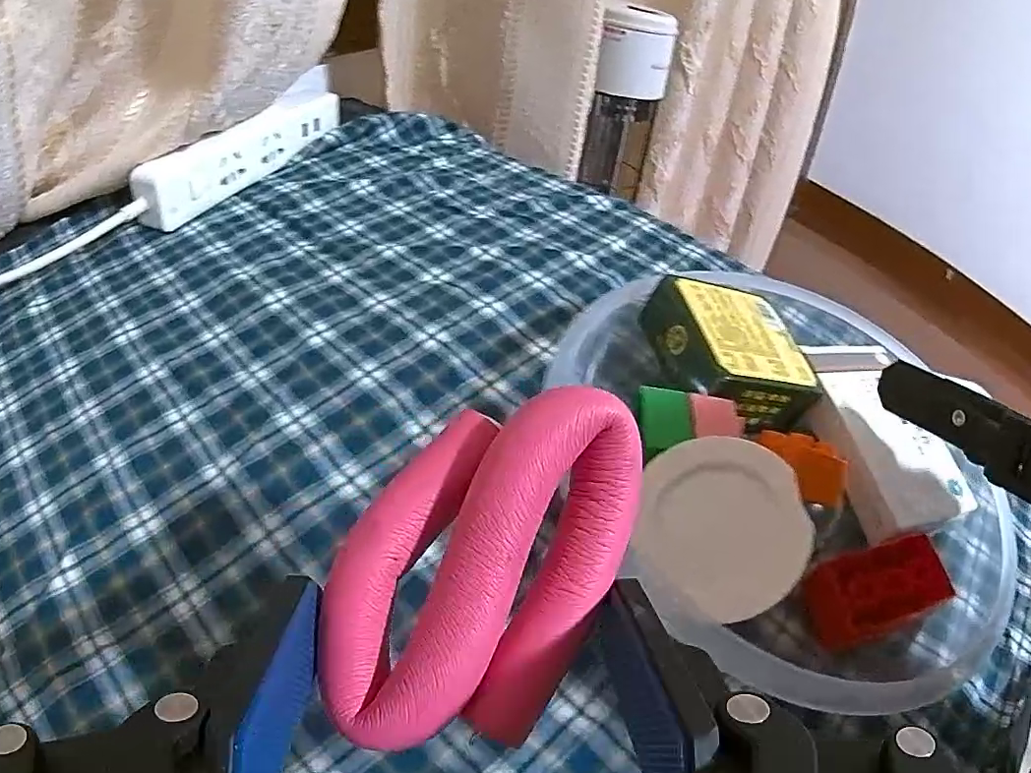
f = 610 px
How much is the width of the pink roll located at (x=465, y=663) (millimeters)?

About 48 millimeters, judging by the image.

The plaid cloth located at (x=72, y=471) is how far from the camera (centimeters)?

22.0 centimeters.

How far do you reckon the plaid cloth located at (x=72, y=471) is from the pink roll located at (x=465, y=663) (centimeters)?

approx 20.5 centimeters

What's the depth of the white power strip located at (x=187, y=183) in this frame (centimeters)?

34.4 centimeters from the camera.

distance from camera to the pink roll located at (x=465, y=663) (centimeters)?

10.2 centimeters or so.

